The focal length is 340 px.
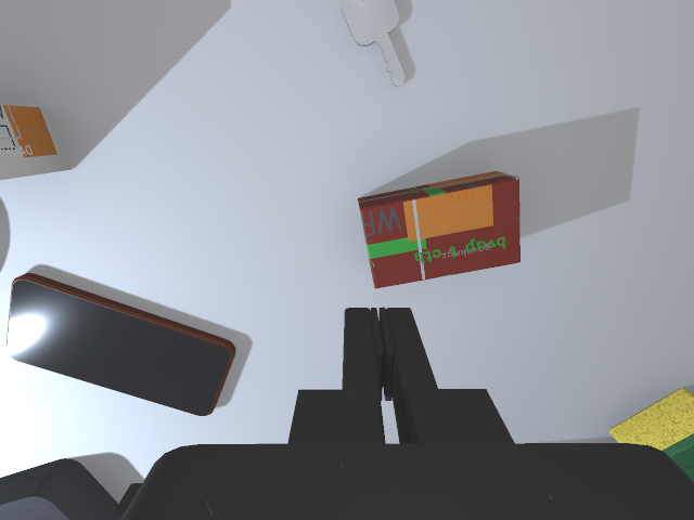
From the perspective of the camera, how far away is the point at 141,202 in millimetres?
206

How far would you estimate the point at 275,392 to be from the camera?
10.21 inches

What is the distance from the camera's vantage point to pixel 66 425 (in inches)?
10.59

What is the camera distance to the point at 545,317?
0.24 metres

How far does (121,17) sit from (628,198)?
30.2 centimetres

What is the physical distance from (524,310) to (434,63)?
16.9 cm

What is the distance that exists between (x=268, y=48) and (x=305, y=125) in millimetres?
41

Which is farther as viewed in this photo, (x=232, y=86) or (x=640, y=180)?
(x=640, y=180)

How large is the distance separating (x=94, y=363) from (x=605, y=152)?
35.8cm

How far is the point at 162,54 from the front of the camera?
0.584ft

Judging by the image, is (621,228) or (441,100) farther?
(621,228)

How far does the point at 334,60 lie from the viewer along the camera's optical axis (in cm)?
18.0

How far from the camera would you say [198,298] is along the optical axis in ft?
0.75

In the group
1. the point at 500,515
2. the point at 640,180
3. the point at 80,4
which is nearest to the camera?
the point at 500,515

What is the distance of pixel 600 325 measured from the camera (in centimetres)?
24.1

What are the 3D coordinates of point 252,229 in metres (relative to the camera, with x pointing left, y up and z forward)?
(0.060, 0.019, 0.213)

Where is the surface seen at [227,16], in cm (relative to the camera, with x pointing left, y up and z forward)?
(6.1, 12.4, 17.2)
